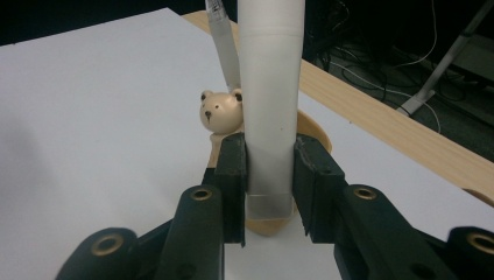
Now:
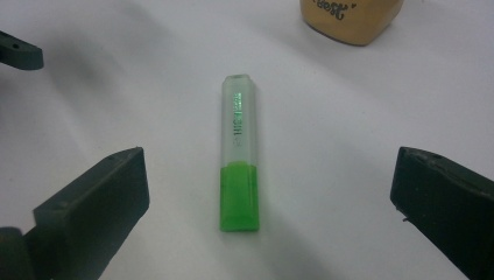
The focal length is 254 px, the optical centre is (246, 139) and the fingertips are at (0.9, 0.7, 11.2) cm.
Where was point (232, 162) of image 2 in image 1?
out of view
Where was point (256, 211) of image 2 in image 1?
out of view
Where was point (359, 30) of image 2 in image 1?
[269, 224]
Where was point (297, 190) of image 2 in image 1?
out of view
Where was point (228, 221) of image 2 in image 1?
out of view
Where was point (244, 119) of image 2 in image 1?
out of view
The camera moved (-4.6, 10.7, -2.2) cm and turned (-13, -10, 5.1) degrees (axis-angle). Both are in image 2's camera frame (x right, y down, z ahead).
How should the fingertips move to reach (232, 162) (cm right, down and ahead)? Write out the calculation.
Match in image 1: out of view, so can't triangulate
Estimated depth ≈ 16.6 cm
Right of the camera = (x − centre x) × depth ÷ focal length = (232 − 246) × 16.6 ÷ 254 = -0.9 cm
Down from the camera = (y − centre y) × depth ÷ focal length = (162 − 139) × 16.6 ÷ 254 = 1.5 cm
From the fingertips = (right, down, depth) − fingertips = (-0.9, 1.5, 16.6) − (0.9, 0.7, 11.2) = (-1.8, 0.8, 5.4) cm
Between the fingers? no
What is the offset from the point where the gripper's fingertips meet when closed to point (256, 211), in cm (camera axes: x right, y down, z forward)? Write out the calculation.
Match in image 1: out of view, so can't triangulate
Estimated depth ≈ 15.2 cm
Right of the camera = (x − centre x) × depth ÷ focal length = (256 − 246) × 15.2 ÷ 254 = 0.6 cm
Down from the camera = (y − centre y) × depth ÷ focal length = (211 − 139) × 15.2 ÷ 254 = 4.3 cm
From the fingertips = (right, down, depth) − fingertips = (0.6, 4.3, 15.2) − (0.9, 0.7, 11.2) = (-0.3, 3.6, 4.0) cm
Between the fingers? no
